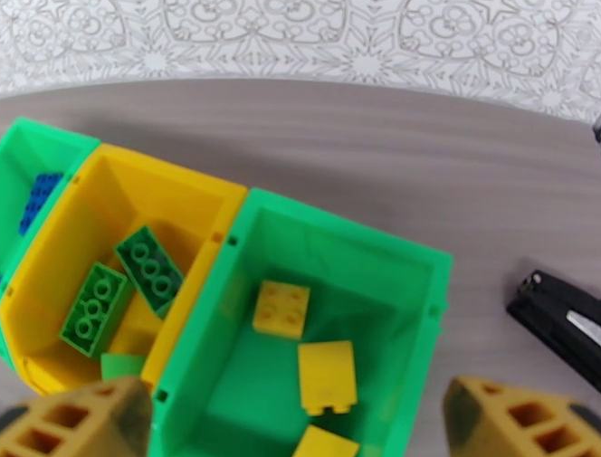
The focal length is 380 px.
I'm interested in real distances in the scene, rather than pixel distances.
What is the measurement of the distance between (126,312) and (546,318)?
12.19 inches

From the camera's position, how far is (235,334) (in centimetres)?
23.7

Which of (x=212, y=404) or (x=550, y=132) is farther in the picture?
(x=550, y=132)

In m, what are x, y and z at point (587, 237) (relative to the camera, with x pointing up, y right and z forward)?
(-0.012, 0.281, 0.285)

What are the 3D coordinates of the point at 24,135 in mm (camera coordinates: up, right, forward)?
(80, -246, 258)

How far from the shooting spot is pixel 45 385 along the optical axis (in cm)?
18.6

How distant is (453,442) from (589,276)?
29.1 centimetres

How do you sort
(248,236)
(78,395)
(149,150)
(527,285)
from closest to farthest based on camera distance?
(78,395)
(248,236)
(527,285)
(149,150)

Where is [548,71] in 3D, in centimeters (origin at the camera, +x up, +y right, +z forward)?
(18.0, 29.2, 33.6)

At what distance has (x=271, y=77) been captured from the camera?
0.408m

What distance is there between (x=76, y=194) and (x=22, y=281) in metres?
0.070

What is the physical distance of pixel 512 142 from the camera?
1.108 feet

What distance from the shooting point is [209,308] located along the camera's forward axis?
18.0cm

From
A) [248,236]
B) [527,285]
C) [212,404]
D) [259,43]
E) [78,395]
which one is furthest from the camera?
[259,43]

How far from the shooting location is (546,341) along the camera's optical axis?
23.5cm

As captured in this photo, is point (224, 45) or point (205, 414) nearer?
point (205, 414)

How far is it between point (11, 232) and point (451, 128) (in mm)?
440

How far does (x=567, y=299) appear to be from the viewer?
0.229 metres

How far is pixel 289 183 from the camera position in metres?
0.312

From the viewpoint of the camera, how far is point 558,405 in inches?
2.48

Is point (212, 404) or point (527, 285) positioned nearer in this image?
point (212, 404)

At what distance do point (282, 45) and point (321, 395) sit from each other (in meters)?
0.335

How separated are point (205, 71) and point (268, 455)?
394mm
